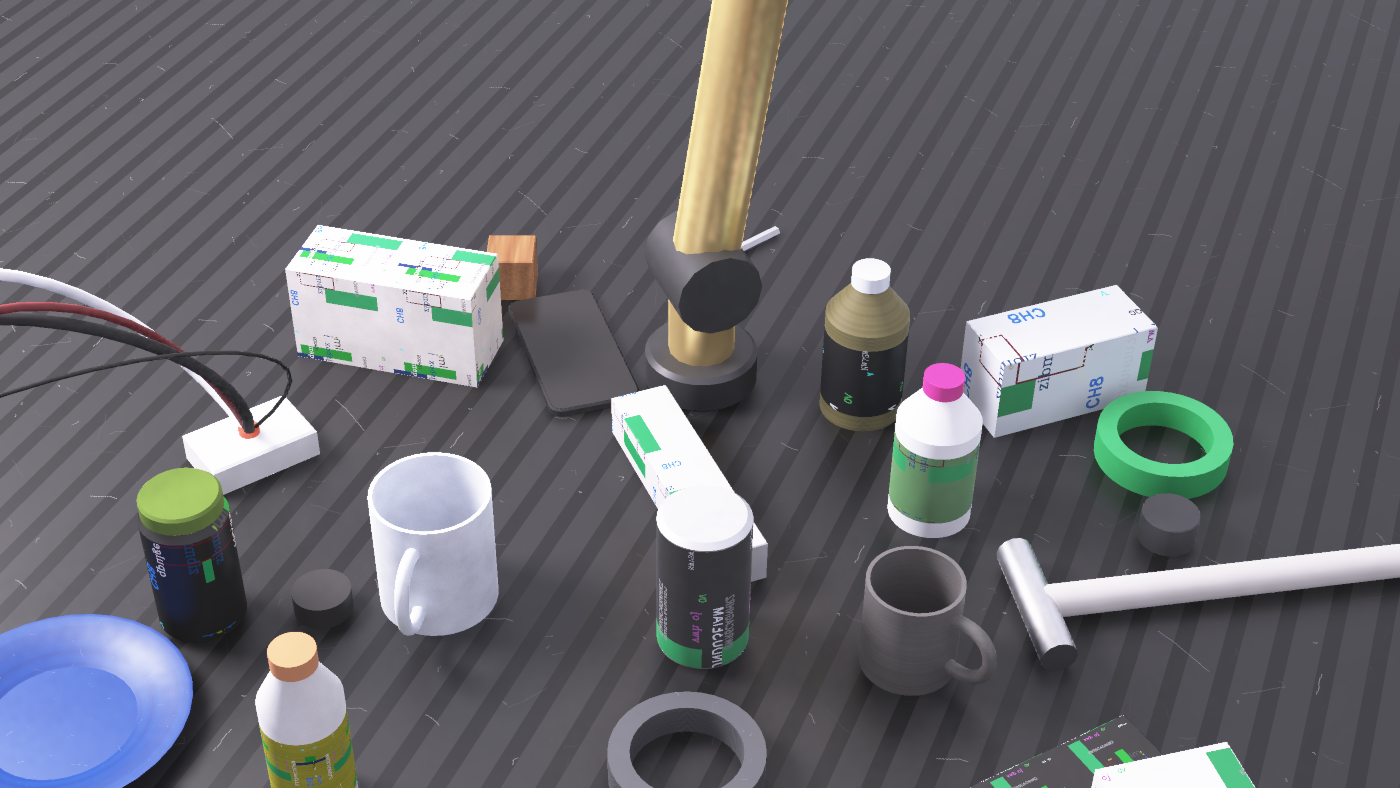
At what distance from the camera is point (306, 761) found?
1.223 meters

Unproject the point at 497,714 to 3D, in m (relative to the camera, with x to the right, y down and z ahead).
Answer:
(-0.139, 0.221, 1.346)

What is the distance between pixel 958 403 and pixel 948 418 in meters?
0.014

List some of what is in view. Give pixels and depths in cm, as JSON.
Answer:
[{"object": "bottle", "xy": [864, 350], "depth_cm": 153.6}]

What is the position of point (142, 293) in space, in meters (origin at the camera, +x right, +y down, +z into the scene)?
(-0.491, -0.089, 1.722)

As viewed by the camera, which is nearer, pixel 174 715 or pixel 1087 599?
pixel 174 715

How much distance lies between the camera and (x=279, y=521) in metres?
1.495

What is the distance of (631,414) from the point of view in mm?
1544

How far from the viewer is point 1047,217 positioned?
183.5 cm

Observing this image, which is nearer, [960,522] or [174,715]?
[174,715]

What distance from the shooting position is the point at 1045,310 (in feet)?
5.226

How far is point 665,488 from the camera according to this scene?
4.849 ft

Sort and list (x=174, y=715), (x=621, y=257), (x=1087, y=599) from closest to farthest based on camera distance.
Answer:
(x=174, y=715) < (x=1087, y=599) < (x=621, y=257)

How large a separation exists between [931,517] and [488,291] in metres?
0.414

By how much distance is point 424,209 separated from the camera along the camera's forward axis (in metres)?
1.831

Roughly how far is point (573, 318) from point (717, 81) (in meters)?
0.319

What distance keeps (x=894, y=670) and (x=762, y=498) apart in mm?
220

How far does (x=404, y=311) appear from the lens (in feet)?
5.225
